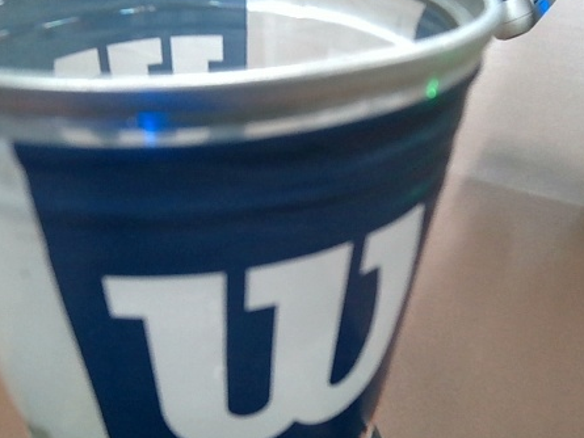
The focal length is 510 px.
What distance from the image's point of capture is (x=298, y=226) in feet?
0.21

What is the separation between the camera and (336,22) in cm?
12.1

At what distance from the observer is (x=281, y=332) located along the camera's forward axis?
0.230 ft

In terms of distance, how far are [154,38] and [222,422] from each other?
0.317ft

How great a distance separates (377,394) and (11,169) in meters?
0.10

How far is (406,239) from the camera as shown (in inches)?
3.12

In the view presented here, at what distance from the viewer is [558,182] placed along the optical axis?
44.0 cm

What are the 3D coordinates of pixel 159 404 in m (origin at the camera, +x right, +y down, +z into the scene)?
(-0.019, 0.027, 0.071)

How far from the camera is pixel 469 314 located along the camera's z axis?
1.014ft

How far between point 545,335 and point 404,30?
9.84 inches

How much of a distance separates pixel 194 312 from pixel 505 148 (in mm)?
474

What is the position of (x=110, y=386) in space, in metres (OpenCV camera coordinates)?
(-0.026, 0.024, 0.070)

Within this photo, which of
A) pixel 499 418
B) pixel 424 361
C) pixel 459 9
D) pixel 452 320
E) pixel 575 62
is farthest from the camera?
pixel 575 62

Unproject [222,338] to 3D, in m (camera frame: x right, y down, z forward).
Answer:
(-0.009, 0.016, 0.068)

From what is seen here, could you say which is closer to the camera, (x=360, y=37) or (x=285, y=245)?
(x=285, y=245)

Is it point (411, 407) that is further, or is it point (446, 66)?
point (411, 407)

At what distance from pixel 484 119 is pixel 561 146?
0.07 metres

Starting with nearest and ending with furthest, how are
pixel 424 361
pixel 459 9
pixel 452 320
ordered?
pixel 459 9
pixel 424 361
pixel 452 320

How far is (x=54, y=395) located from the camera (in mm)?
75

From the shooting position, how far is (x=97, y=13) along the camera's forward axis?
0.394 feet

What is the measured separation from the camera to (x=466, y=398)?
261mm

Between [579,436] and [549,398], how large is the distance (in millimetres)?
21

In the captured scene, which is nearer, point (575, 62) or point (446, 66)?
point (446, 66)
